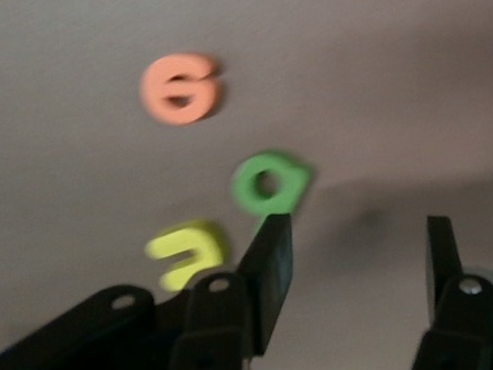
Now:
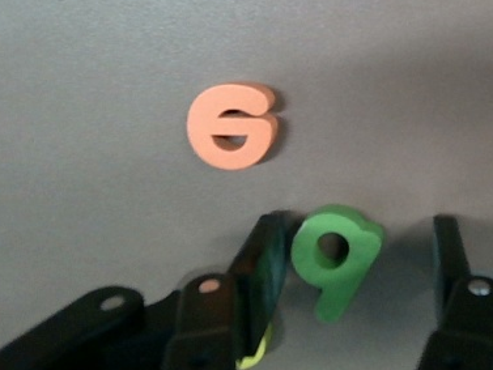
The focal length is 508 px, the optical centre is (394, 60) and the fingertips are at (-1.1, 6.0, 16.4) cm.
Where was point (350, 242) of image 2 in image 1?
[280, 177]
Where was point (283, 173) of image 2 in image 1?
[224, 125]
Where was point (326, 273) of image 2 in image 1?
[261, 203]
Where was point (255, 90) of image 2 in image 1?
[197, 59]
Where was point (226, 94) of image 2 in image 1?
[173, 63]
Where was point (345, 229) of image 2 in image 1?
[275, 167]
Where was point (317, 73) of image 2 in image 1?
[248, 43]
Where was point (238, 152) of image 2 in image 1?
[185, 110]
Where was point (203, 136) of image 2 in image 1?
[155, 99]
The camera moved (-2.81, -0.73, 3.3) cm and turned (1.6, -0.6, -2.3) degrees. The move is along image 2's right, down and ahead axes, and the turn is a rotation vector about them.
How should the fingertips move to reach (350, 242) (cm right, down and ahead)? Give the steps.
Match in image 1: (280, 177)
Lens distortion: small
Corrected for the turn = (280, 177) rotated by (-1.6, 0.6, 2.3) degrees = (280, 187)
Shift in x = 280 - 350 = -70 px
Pixels from centre = 280 - 394 = -114 px
Depth = (focal length · move right - pixels from centre · move ahead) / shift = (508 · (-2.81) - (-114) · 3.3) / (-70) = (-1427.48 - (-376.2)) / (-70) = -1051.28 / (-70) = 15.0 cm
Right of the camera = (x - centre x) · depth / focal length = (350 - 394) · 15.0 / 508 = -1.3 cm
Down from the camera = (y - centre y) · depth / focal length = (242 - 60) · 15.0 / 508 = 5.4 cm
From the fingertips = (right, down, depth) - fingertips = (-1.3, 5.4, 15.0) - (-1.1, 6.0, 16.4) = (-0.2, -0.6, -1.4) cm
Would closing now pinch that exact spot? yes
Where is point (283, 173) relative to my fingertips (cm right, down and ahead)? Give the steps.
Match in image 1: (224, 125)
Lens distortion: small
Corrected for the turn = (224, 125) rotated by (-1.6, 0.6, 2.3) degrees = (227, 132)
Shift in x = 227 - 283 = -56 px
Pixels from centre = 227 - 394 = -167 px
Depth = (focal length · move right - pixels from centre · move ahead) / shift = (508 · (-2.81) - (-167) · 3.3) / (-56) = (-1427.48 - (-551.1)) / (-56) = -876.38 / (-56) = 15.6 cm
Right of the camera = (x - centre x) · depth / focal length = (283 - 394) · 15.6 / 508 = -3.4 cm
Down from the camera = (y - centre y) · depth / focal length = (173 - 60) · 15.6 / 508 = 3.5 cm
From the fingertips = (right, down, depth) - fingertips = (-3.4, 3.5, 15.6) - (-1.1, 6.0, 16.4) = (-2.3, -2.5, -0.8) cm
Would closing now pinch that exact spot? no
